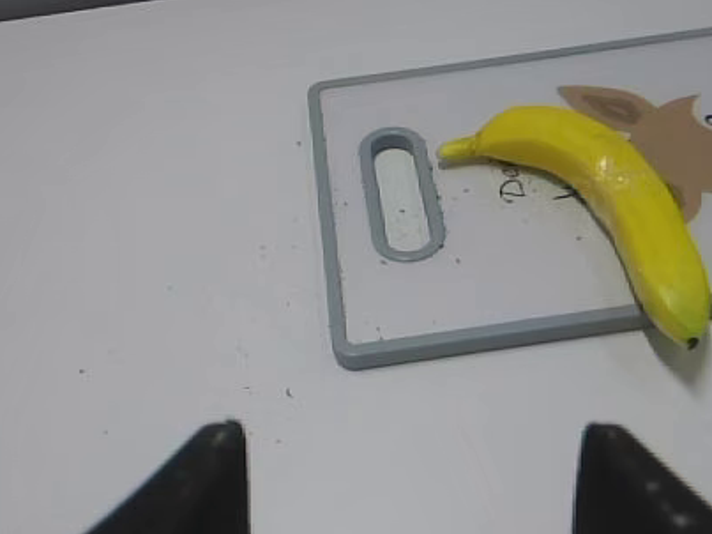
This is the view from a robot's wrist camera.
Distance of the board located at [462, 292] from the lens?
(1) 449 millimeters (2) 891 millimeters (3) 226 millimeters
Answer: 1
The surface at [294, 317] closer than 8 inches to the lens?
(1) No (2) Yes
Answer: 1
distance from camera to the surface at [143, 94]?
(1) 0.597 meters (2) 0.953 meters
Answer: 1
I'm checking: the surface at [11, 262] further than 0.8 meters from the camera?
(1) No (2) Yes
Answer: 1
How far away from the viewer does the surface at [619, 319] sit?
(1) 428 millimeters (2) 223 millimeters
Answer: 1
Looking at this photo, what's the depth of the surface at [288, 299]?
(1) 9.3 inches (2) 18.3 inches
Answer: 2
